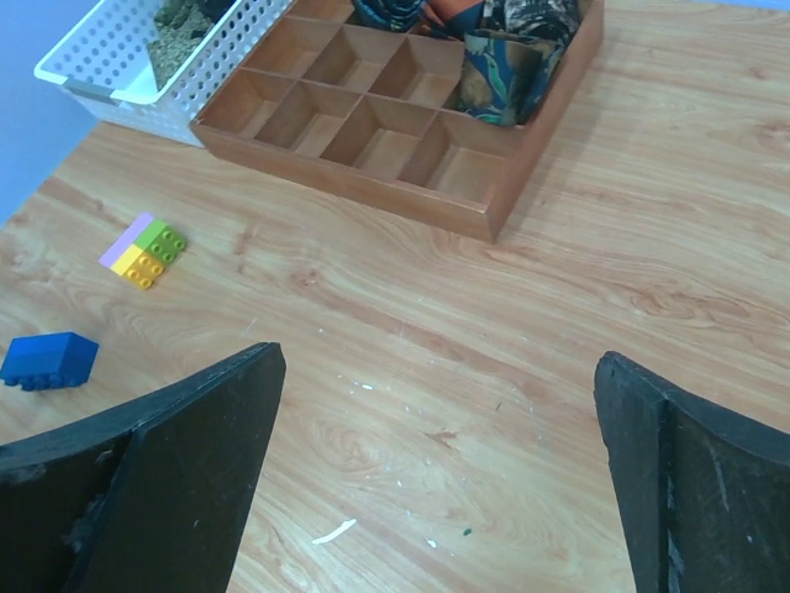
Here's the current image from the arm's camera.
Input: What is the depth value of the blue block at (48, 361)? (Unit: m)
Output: About 0.459 m.
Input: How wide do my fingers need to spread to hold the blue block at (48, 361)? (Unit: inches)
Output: About 1.9 in.
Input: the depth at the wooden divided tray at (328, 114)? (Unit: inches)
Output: About 22.3 in.
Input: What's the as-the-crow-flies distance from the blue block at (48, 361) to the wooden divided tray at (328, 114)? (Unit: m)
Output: About 0.351 m.
